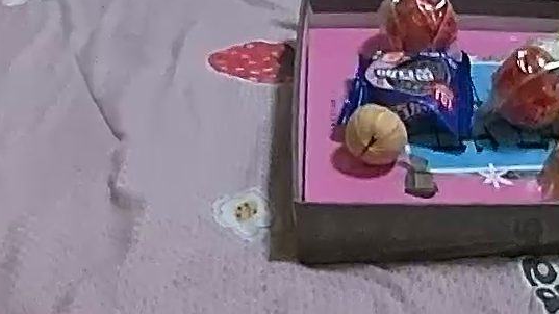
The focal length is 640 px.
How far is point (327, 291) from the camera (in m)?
0.29
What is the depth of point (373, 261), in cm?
30.4
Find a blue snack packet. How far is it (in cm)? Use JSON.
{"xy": [412, 82], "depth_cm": 36.9}
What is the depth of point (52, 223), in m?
0.32
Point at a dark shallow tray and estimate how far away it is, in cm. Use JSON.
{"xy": [554, 227], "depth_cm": 29.2}
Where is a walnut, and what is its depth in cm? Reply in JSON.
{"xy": [373, 135], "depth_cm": 33.4}
